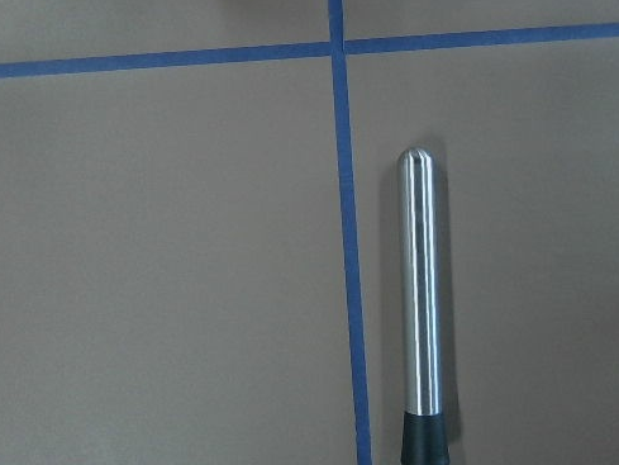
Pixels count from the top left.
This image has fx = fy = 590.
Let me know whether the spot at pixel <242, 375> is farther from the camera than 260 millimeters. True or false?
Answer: true
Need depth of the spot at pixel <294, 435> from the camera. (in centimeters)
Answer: 41.0 centimeters
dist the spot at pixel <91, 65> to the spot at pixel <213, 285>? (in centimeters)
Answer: 17.3 centimeters
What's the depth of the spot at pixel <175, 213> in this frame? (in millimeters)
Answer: 408 millimeters
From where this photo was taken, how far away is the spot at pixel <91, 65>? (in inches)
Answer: 16.0 inches
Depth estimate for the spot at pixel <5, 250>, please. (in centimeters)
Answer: 41.5 centimeters
